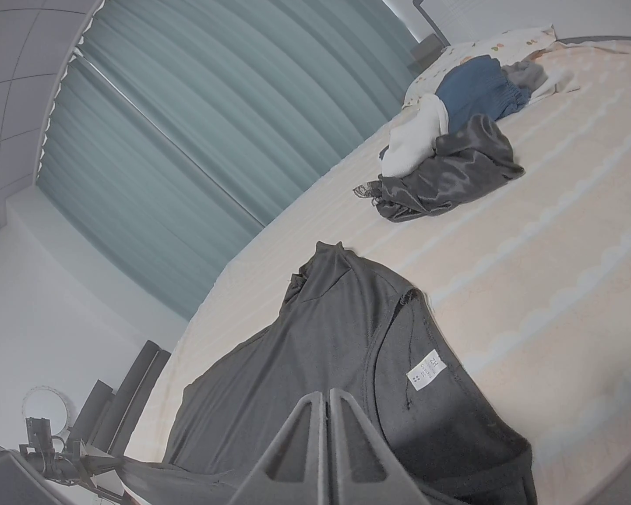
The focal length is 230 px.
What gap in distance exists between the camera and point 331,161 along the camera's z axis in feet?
5.065

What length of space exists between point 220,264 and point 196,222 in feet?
1.438

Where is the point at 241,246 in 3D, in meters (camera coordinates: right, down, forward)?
(-0.631, -0.058, 1.902)

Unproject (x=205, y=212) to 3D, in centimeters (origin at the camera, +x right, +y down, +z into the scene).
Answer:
(-88.9, -33.8, 174.6)

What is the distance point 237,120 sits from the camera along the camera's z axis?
1.403 metres

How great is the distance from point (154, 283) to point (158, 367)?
88.8cm

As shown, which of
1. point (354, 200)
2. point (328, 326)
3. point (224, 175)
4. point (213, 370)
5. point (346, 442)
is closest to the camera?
point (346, 442)

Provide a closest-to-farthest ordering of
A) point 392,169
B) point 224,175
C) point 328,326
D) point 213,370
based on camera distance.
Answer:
point 328,326 < point 392,169 < point 213,370 < point 224,175

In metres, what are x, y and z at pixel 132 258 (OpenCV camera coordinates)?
(-1.895, 0.016, 1.984)

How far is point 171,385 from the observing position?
0.634m

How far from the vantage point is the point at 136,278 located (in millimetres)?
2115

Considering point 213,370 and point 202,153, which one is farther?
point 202,153

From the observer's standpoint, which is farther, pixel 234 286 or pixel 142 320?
pixel 142 320

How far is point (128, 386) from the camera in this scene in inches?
61.78

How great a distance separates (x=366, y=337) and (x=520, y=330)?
15.0cm

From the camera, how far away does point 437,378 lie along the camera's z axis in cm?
14.6

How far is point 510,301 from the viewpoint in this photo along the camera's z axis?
0.144 meters

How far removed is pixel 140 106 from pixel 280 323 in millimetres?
2013

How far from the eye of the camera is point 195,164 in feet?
5.094

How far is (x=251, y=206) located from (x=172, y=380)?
52.61 inches

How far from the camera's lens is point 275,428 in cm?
21.6

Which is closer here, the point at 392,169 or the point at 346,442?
the point at 346,442

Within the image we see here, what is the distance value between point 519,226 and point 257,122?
1613 mm
